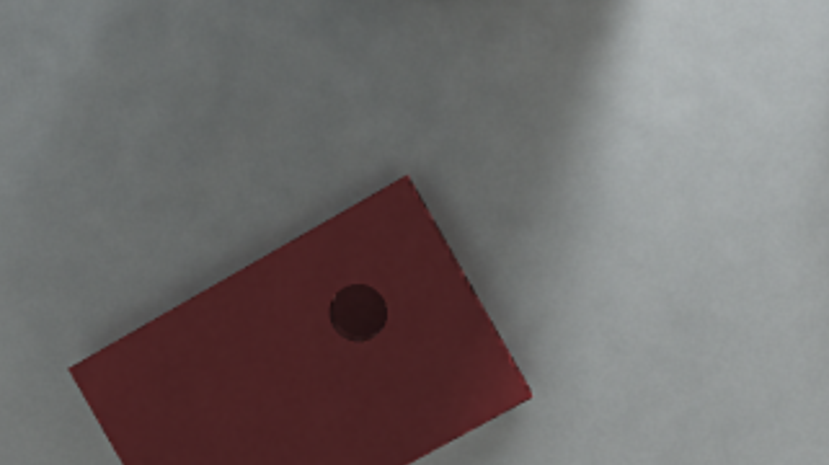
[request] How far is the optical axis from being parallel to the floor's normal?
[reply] 4 degrees
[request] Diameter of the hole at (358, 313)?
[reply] 1.0 cm
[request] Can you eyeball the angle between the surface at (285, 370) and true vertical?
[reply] 90 degrees
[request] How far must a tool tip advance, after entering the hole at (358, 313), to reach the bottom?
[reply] 0.7 cm
